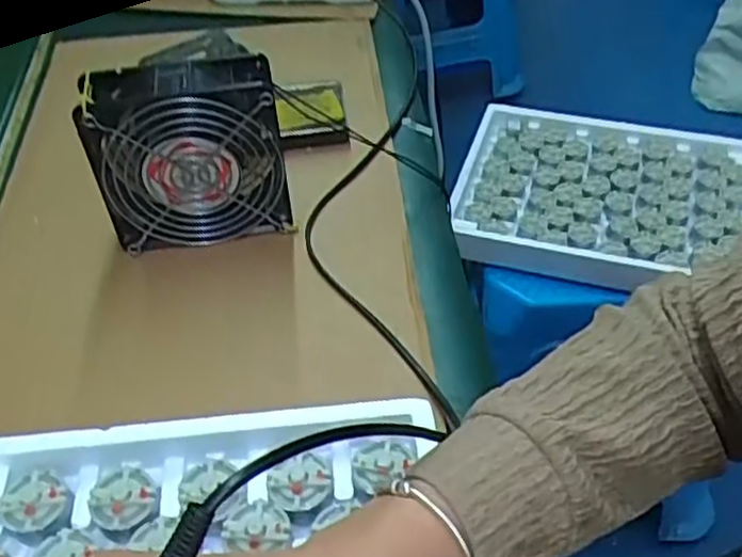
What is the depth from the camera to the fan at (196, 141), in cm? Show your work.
Edges: (84, 152), (279, 125)
True size across the view ≈ 13.0 cm
Size in the image = √((279 − 84)² + (152 − 125)²) = 197 px
Focal length ≈ 770 px
Depth = focal length × true size ÷ size in the image = 770 × 13.0 ÷ 197 = 50.8 cm
